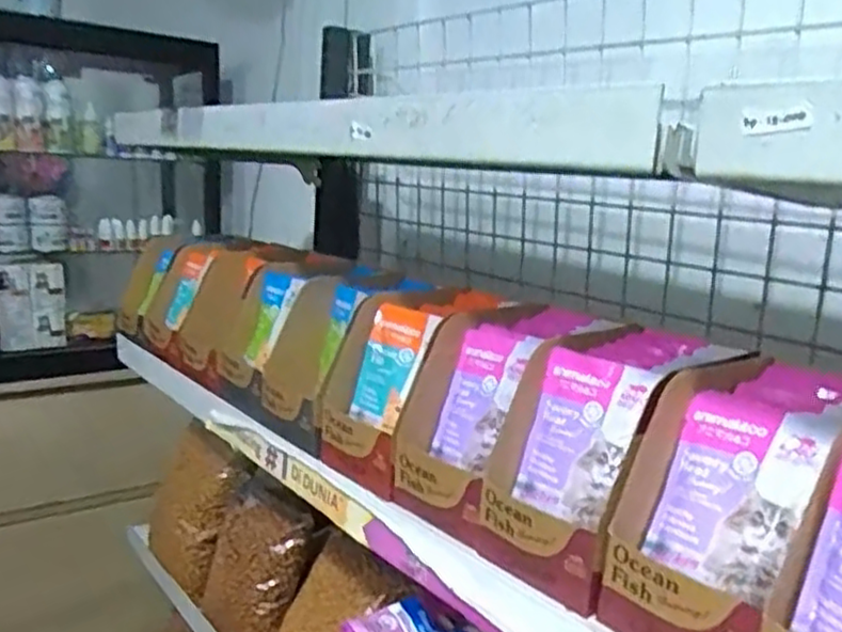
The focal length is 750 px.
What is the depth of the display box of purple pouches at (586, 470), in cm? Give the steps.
Edge pixels: (666, 331), (515, 575)
Actual span ≈ 21.1 cm
Span in the image = sqrt((666 - 515)^2 + (575 - 331)^2) = 287 px
Depth = focal length * actual span / span in the image = 750 * 21.1 / 287 = 55.1 cm
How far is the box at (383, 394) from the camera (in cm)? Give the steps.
Edge pixels: (466, 288), (354, 481)
Actual span ≈ 20.7 cm
Span in the image = sqrt((466 - 354)^2 + (481 - 288)^2) = 223 px
Depth = focal length * actual span / span in the image = 750 * 20.7 / 223 = 69.6 cm
